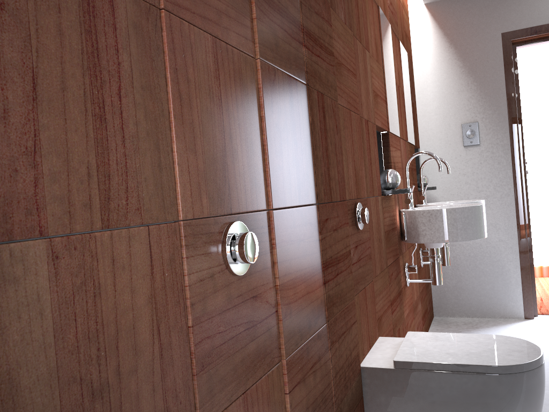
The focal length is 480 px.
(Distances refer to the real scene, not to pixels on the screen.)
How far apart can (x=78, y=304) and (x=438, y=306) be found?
0.89 meters

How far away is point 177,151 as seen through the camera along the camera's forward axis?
2.34ft

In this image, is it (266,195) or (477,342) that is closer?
(266,195)

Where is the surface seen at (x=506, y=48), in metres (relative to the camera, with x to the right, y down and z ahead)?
(0.52, -0.35, 1.07)

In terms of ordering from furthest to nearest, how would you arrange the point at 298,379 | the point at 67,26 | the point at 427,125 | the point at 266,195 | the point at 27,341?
1. the point at 427,125
2. the point at 298,379
3. the point at 266,195
4. the point at 67,26
5. the point at 27,341

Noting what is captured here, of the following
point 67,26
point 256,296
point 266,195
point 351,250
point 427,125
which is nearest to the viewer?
point 67,26

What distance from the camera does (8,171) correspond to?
1.52ft

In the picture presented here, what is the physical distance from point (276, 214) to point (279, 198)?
0.04 meters

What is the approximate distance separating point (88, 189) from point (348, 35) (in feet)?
2.88

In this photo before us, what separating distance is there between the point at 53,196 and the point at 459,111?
0.93 metres

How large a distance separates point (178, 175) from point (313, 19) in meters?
0.74

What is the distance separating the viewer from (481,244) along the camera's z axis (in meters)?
1.11

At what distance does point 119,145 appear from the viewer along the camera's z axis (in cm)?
61

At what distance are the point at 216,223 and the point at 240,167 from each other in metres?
0.14

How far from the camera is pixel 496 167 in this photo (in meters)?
1.09

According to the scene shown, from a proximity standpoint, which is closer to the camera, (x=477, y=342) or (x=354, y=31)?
(x=477, y=342)

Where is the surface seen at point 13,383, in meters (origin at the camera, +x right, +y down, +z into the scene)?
(-0.25, 0.17, 0.45)

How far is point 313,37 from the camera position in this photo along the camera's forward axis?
1252 millimetres

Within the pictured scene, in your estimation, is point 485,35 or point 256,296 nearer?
point 256,296

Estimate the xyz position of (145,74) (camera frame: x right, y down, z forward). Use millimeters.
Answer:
(-181, -184, 666)

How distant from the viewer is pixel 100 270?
56 centimetres

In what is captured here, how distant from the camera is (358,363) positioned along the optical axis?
1.24 metres

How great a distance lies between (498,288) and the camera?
1.10 metres
